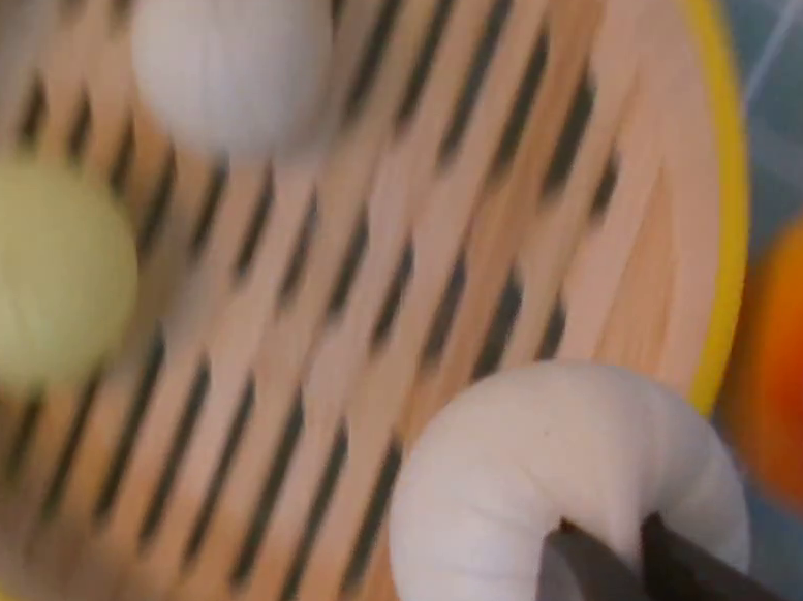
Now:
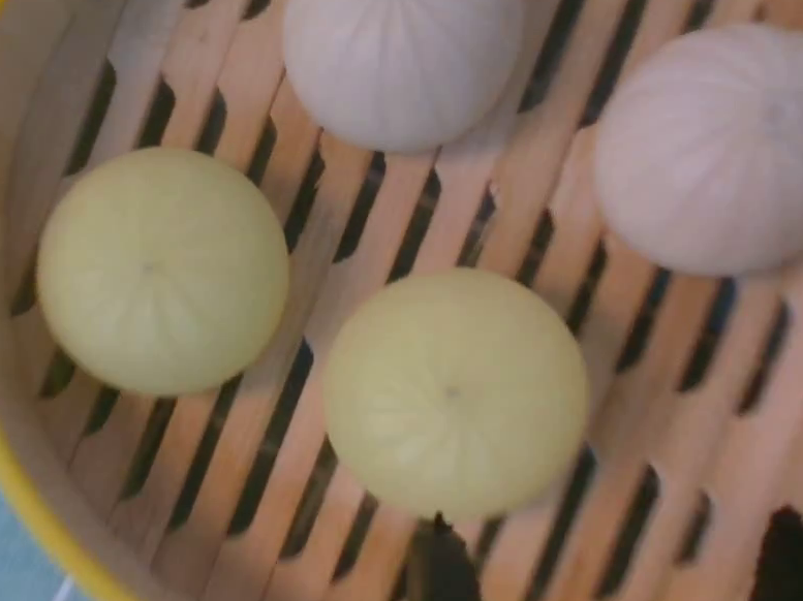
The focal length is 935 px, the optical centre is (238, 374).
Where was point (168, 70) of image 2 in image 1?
[41, 70]
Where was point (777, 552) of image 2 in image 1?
on the gripper
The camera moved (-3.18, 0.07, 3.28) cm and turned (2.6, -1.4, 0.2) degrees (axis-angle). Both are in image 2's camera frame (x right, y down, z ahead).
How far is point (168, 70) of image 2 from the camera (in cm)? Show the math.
Same point in image 1: (41, 70)
Lens distortion: small
Without the rotation = (41, 70) rotated by (-2.6, 1.4, -0.2) degrees = (66, 118)
Disparity in x = 66 − 168 = -102 px
Pixels from centre = 66 − 238 = -172 px
Depth = (focal length × move right − pixels from centre × move ahead) ÷ disparity = (935 × (-3.18) − (-172) × 3.28) ÷ (-102) = (-2973.3 − (-564.16)) ÷ (-102) = -2409.14 ÷ (-102) = 23.6 cm
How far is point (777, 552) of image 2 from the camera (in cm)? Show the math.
Same point in image 1: it moves with the camera, so can't triangulate
Depth by eye ≈ 10.2 cm
